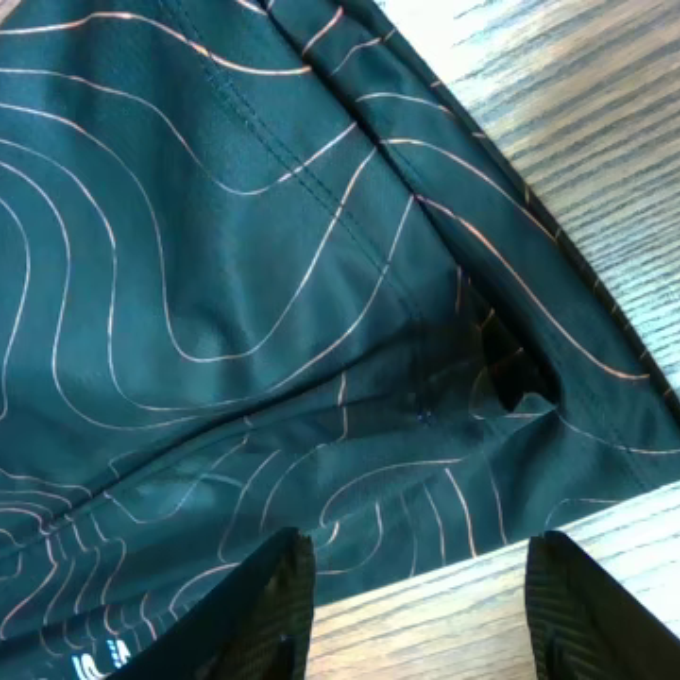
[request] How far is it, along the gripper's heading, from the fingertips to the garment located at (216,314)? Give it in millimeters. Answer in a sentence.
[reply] Along the gripper's pointing direction, the garment located at (216,314) lies ahead of the fingertips by 82 mm.
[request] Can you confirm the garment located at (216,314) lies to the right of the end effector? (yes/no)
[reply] No.
